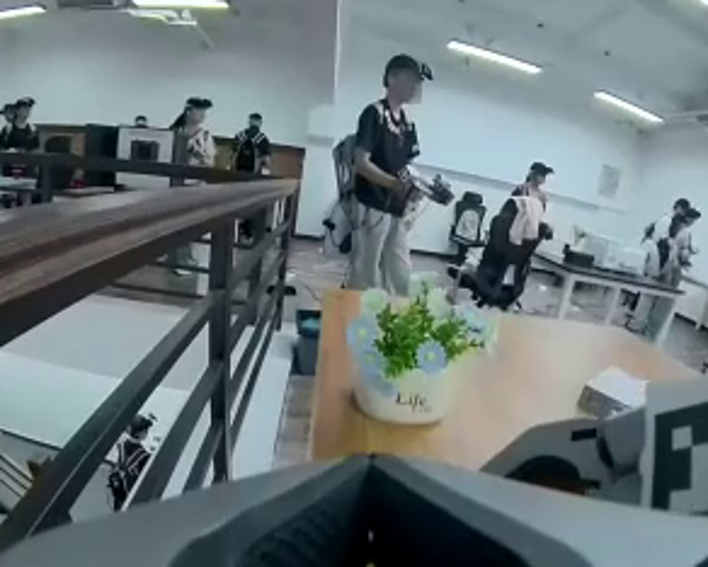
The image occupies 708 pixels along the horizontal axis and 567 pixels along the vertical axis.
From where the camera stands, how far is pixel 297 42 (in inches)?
173.54

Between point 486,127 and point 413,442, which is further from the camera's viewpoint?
point 486,127

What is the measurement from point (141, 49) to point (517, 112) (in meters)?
5.36

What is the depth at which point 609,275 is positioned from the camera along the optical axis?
7.502 feet

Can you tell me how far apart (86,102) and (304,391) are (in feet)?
17.02

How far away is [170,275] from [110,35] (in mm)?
4309

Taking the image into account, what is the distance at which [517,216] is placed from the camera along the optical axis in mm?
2362

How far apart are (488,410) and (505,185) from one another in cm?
513.1

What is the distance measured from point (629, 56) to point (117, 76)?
669.5cm

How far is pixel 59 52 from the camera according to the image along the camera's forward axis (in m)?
3.84

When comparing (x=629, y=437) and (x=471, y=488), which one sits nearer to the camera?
(x=471, y=488)

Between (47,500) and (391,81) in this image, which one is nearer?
(47,500)

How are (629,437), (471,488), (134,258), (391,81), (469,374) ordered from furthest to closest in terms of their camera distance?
(391,81)
(469,374)
(134,258)
(629,437)
(471,488)

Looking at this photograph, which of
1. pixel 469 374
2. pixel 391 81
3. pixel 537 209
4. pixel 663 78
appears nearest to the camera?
pixel 469 374

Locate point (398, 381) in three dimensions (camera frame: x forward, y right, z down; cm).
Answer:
(42.9, 5.3, 11.8)

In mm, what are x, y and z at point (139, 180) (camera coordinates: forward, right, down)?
(2228, -1456, -692)

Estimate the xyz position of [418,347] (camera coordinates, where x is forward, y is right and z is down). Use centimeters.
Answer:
(38.2, 6.8, 6.9)

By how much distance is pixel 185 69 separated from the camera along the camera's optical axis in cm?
431.7

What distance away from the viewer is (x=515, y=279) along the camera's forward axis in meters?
2.59

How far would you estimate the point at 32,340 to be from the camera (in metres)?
2.11

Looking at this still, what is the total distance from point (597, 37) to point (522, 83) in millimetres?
1336

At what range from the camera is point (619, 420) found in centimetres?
16.2

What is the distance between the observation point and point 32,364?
2104 millimetres
